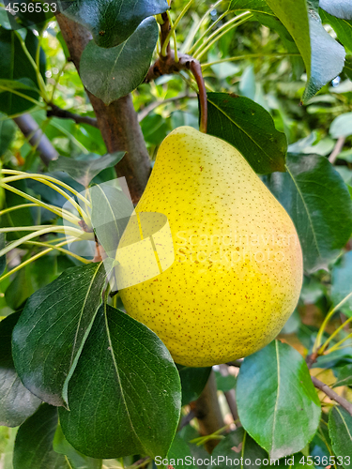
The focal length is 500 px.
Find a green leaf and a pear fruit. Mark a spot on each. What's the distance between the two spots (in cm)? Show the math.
Green leaf: pixel (123, 392), depth ≈ 19.2 cm
Pear fruit: pixel (216, 254), depth ≈ 19.8 cm
Difference across the image ≈ 6.4 cm
Depth difference = 19.8 − 19.2 = 0.6 cm
Straight-line distance = √(difference across the image² + depth difference²) = √(6.4² + 0.6²) = 6.4 cm
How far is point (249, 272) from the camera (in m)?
0.200
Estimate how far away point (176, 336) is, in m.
0.206
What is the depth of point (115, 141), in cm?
26.9
